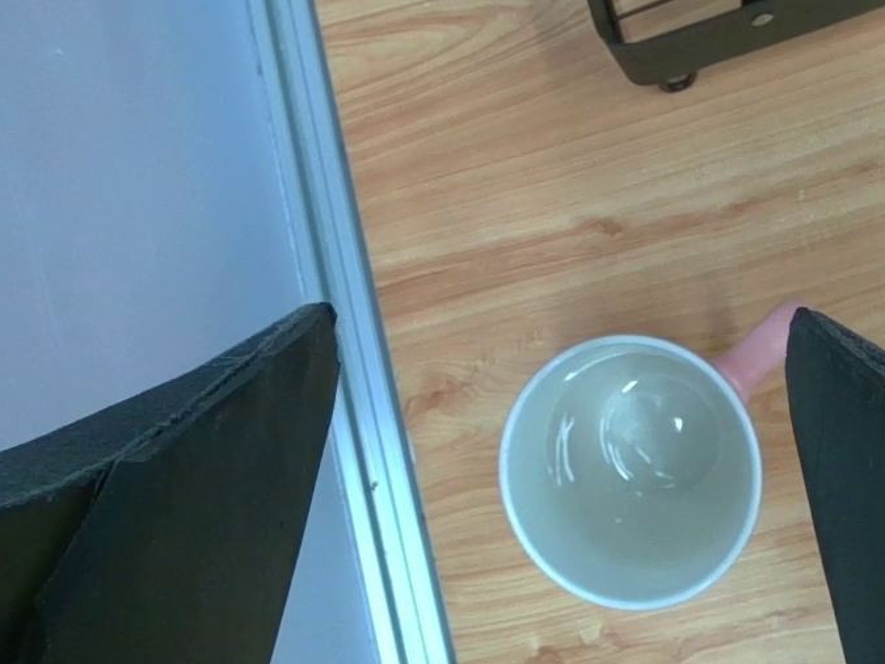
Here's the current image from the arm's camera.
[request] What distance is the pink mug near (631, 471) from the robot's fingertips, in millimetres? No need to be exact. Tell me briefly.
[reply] roughly 220 mm
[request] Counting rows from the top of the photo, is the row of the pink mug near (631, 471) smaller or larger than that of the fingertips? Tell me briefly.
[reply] The row number is larger for the pink mug near (631, 471).
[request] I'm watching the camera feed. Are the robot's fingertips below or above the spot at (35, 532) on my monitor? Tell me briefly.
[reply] In the 2D image, the robot's fingertips are above the spot at (35, 532).
